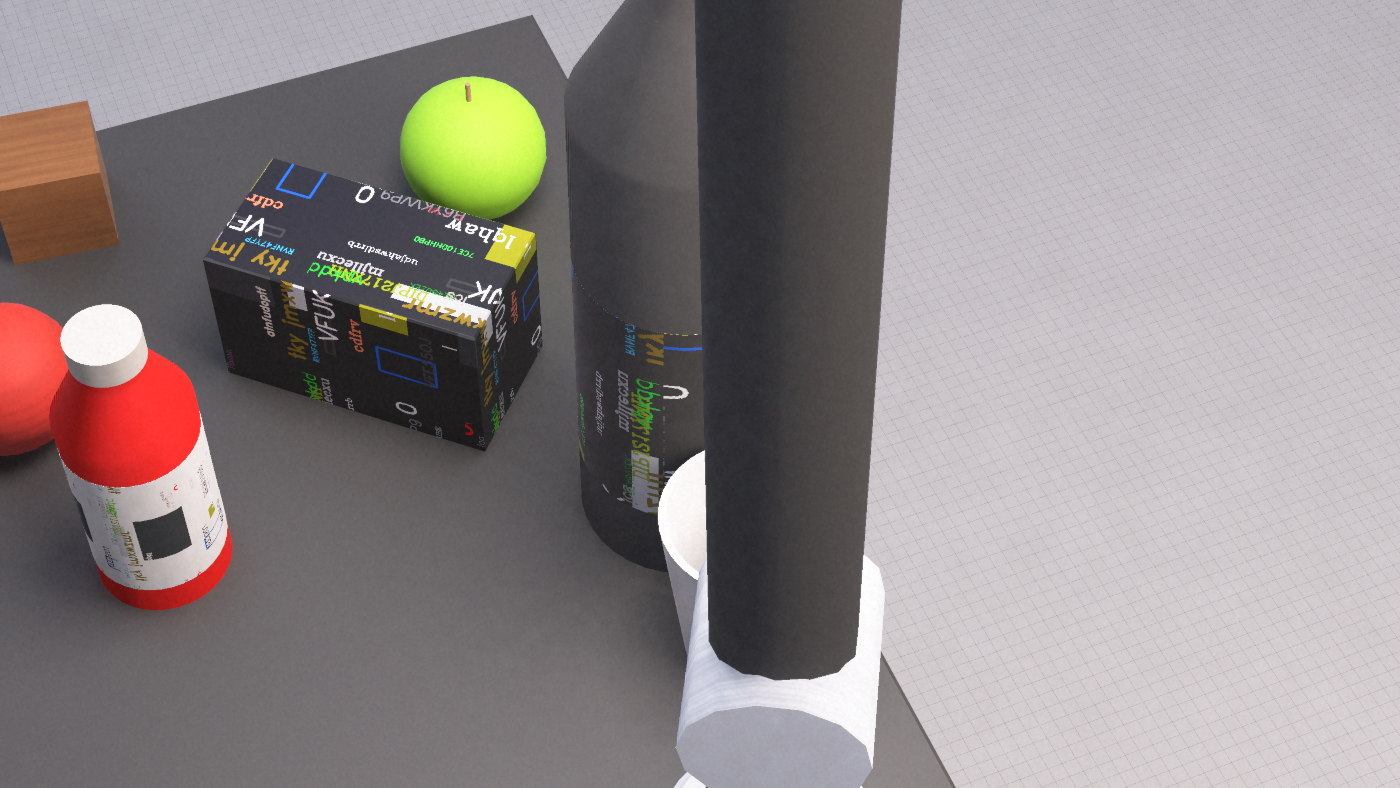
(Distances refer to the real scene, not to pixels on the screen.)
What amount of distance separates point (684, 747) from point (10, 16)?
1.548 metres

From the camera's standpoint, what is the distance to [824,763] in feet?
2.445

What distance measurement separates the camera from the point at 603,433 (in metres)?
0.920

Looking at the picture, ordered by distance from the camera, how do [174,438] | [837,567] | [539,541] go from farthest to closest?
1. [539,541]
2. [174,438]
3. [837,567]

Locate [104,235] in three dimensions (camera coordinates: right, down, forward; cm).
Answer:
(-27.8, -7.4, 107.7)

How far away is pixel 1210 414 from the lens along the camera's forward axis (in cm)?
182.1

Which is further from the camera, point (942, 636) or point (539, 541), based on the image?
point (942, 636)

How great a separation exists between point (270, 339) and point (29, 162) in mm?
151

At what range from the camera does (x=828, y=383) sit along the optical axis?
616 mm

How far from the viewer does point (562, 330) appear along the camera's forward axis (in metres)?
1.055

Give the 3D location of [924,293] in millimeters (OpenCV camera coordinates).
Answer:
(184, -83, 1896)

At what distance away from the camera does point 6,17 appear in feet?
6.857

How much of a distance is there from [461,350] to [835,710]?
0.971ft

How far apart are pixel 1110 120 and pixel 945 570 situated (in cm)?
51.1

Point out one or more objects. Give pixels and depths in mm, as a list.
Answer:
- block (53, 184): 1044 mm

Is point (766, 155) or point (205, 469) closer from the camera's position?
point (766, 155)

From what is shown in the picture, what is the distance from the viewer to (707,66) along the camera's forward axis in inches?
21.38

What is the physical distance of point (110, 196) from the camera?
3.608ft
